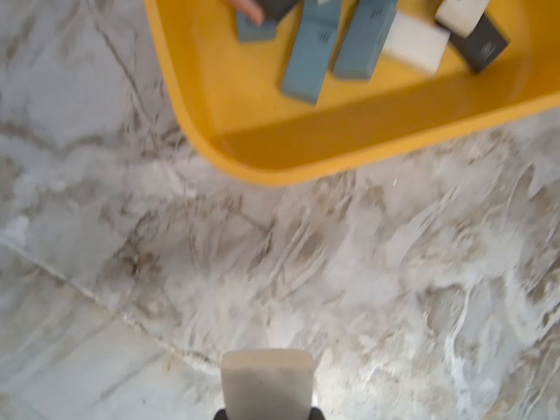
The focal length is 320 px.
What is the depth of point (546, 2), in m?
0.195
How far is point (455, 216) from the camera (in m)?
0.218
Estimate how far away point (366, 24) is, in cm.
19.6
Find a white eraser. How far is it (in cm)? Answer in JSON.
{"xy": [417, 39], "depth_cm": 20.2}
